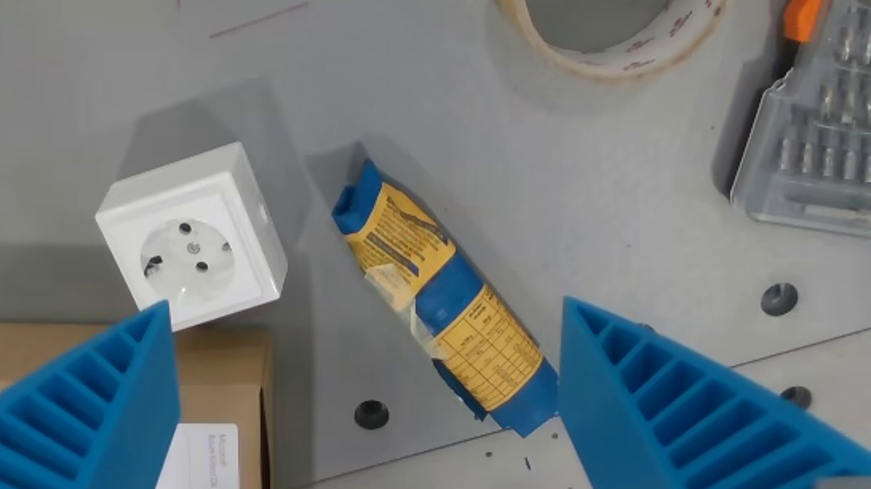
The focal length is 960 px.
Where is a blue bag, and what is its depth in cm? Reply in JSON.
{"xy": [443, 299], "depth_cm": 44.5}
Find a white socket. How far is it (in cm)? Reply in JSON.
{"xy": [192, 242], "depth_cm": 42.3}
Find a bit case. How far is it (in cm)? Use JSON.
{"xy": [815, 99], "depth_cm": 41.8}
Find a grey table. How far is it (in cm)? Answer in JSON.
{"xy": [40, 99], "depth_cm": 42.6}
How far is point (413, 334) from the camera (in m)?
0.480
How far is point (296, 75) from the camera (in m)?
0.424
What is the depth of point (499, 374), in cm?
45.8
